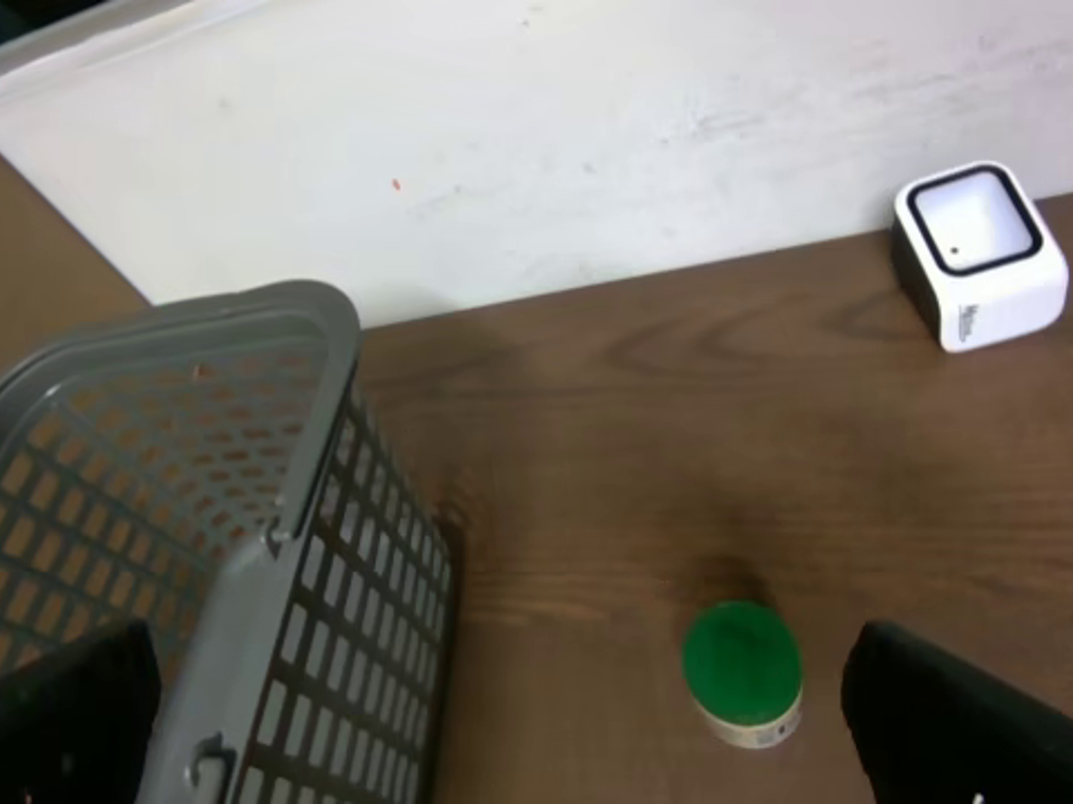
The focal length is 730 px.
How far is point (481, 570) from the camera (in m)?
0.59
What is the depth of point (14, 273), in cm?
67.1
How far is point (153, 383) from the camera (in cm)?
50.2
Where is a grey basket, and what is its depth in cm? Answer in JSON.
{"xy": [164, 487], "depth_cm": 57.9}
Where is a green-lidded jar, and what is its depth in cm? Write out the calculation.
Location: (741, 648)
Edge pixels: (685, 674), (801, 674)
Size in pixels = 801 - 685 = 116 px
True size: about 6.4 cm
Depth = focal length * true size / size in pixels = 730 * 6.4 / 116 = 40.3 cm
